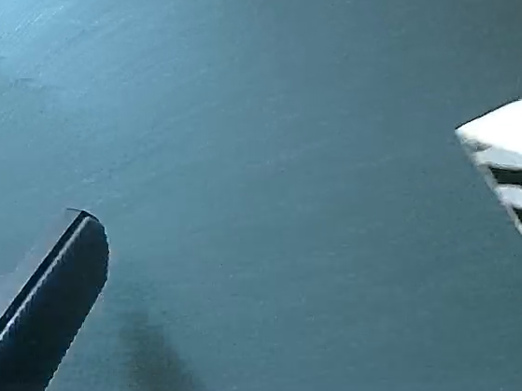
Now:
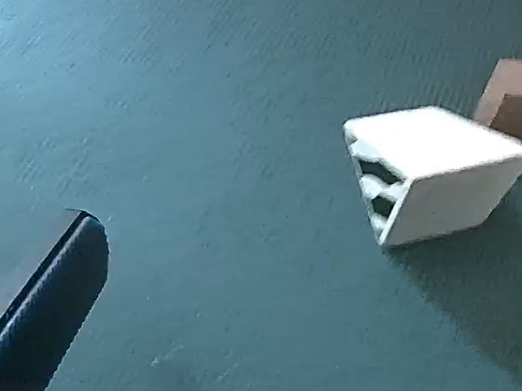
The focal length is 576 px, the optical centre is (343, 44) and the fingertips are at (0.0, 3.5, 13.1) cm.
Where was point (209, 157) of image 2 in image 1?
[297, 148]
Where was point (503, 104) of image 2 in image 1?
out of view
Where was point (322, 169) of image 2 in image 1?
[425, 162]
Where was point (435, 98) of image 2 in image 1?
out of view
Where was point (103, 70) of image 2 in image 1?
[170, 57]
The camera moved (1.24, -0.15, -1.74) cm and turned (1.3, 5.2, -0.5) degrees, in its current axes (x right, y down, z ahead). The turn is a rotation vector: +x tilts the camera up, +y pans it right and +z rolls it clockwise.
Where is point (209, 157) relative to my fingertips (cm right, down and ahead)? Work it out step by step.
In image 1: (297, 148)
Lens distortion: too large to triangulate
Depth by eye ≈ 15.8 cm
Right of the camera ≈ -3.8 cm
Down from the camera ≈ 3.2 cm
From the fingertips = (right, down, depth) − fingertips = (-3.8, 3.2, 15.8) − (0.0, 3.5, 13.1) = (-3.8, -0.3, 2.7) cm
If I closed now, would that point be between the fingertips? no
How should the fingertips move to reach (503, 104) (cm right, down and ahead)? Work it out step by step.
In image 1: out of view, so can't triangulate
Depth by eye ≈ 15.4 cm
Right of the camera = (x − centre x) × depth / focal length = (503 − 343) × 15.4 / 576 = 4.3 cm
Down from the camera = (y − centre y) × depth / focal length = (104 − 44) × 15.4 / 576 = 1.6 cm
From the fingertips = (right, down, depth) − fingertips = (4.3, 1.6, 15.4) − (0.0, 3.5, 13.1) = (4.3, -1.9, 2.3) cm
If I closed now, would that point be between the fingertips? no
